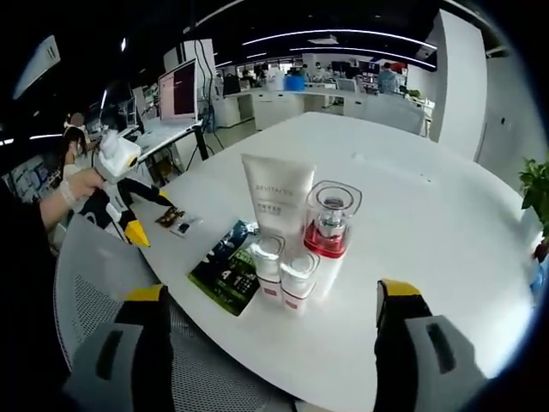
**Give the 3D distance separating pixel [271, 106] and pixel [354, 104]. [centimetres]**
The distance is about 131.1 centimetres.

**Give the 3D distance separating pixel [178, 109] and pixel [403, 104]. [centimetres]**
The distance is about 123.0 centimetres.

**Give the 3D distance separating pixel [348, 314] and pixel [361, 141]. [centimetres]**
The distance is about 64.0 centimetres.

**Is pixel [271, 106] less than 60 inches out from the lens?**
No

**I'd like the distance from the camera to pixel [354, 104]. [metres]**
Close to 1.813 metres.

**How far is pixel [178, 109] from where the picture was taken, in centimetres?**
Close to 54.7 centimetres.

